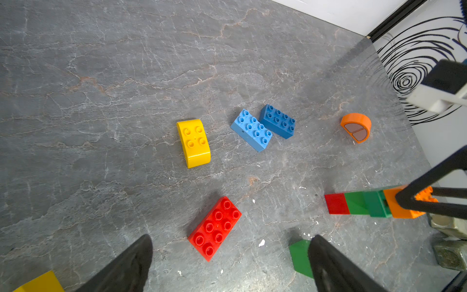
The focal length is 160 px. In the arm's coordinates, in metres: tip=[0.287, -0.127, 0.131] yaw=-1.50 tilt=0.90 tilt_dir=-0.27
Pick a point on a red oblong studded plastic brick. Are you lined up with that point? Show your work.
Red oblong studded plastic brick: at (214, 227)
Spot straight below the gripper: (194, 227)
Offset right in the picture ≈ 0.022 m
Offset up in the picture ≈ -0.001 m
Picture right, in the arm's axes = (cos(yaw), sin(yaw)) = (cos(-1.50), sin(-1.50)) = (0.071, -0.997)
Picture up, in the arm's axes = (-sin(yaw), cos(yaw)) = (0.997, 0.071)
Move = offset right × picture right + offset up × picture up = 0.022 × (0.071, -0.997) + (-0.001) × (0.997, 0.071) = (0.001, -0.022) m
Goal = tip + move = (0.287, -0.127) + (0.001, -0.022) = (0.288, -0.149) m
Distance to move = √(0.001² + (-0.022)²) = 0.022 m
Lined up (within 0.02 m)? 0.022 ≥ 0.02, so no
